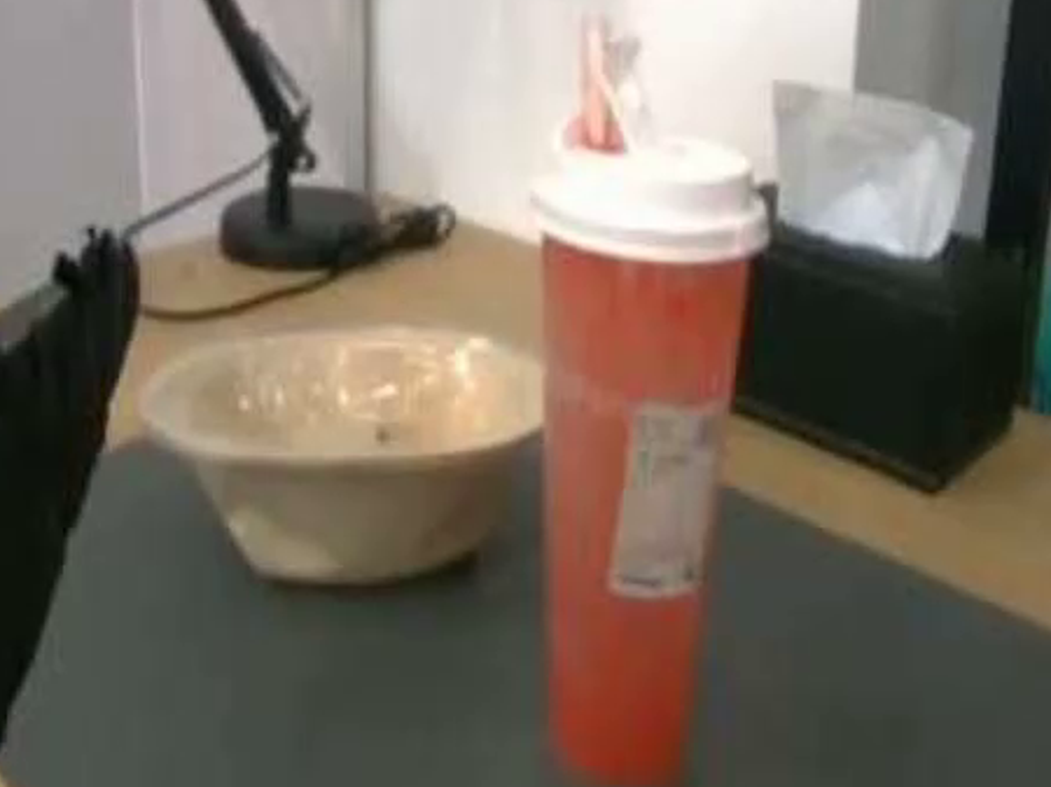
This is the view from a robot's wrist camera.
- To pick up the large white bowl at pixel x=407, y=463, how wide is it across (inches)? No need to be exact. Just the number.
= 6
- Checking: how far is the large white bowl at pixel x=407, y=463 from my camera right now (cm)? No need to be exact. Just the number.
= 52
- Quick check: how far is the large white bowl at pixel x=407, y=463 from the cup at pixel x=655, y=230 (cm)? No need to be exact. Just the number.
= 18
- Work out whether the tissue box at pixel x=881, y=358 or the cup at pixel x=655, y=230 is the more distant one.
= tissue box
